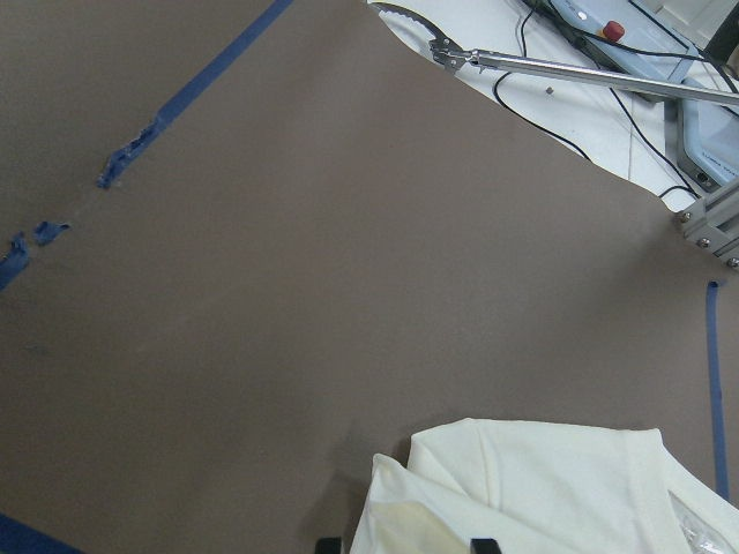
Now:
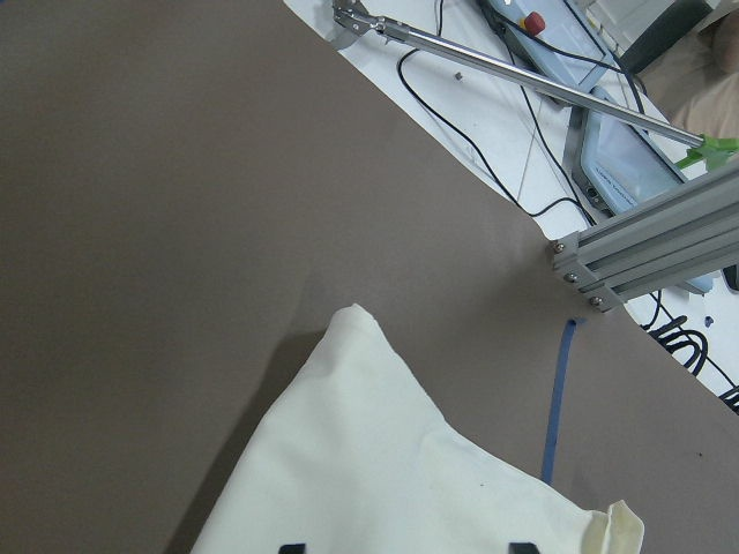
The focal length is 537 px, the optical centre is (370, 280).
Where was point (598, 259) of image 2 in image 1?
[728, 219]
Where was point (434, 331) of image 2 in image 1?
[585, 298]
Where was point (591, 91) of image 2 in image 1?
[682, 83]
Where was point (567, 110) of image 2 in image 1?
[660, 105]
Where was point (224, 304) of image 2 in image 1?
[409, 282]
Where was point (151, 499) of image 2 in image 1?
[387, 431]
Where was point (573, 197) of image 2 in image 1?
[683, 185]
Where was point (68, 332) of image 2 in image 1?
[306, 307]
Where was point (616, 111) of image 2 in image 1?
[709, 95]
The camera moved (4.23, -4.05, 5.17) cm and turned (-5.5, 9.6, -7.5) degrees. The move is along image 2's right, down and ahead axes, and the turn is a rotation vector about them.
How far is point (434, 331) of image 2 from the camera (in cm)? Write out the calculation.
Match in image 1: (585, 298)
Lens distortion: small
Without the rotation = (585, 298) rotated by (5.5, -9.6, 7.5) degrees = (486, 268)
Shift in y = 268 − 331 = -63 px
Pixels from centre = 268 − 280 = -12 px
Depth = (focal length × move down − pixels from centre × move ahead) ÷ shift = (537 × (-4.05) − (-12) × 5.17) ÷ (-63) = (-2174.85 − (-62.04)) ÷ (-63) = -2112.81 ÷ (-63) = 33.5 cm
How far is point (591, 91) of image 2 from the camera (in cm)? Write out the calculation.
Match in image 1: (682, 83)
Lens distortion: small
Without the rotation = (682, 83) rotated by (5.5, -9.6, 7.5) degrees = (604, 77)
Shift in y = 77 − 91 = -14 px
Pixels from centre = 77 − 280 = -203 px
Depth = (focal length × move down − pixels from centre × move ahead) ÷ shift = (537 × (-4.05) − (-203) × 5.17) ÷ (-14) = (-2174.85 − (-1049.51)) ÷ (-14) = -1125.34 ÷ (-14) = 80.4 cm
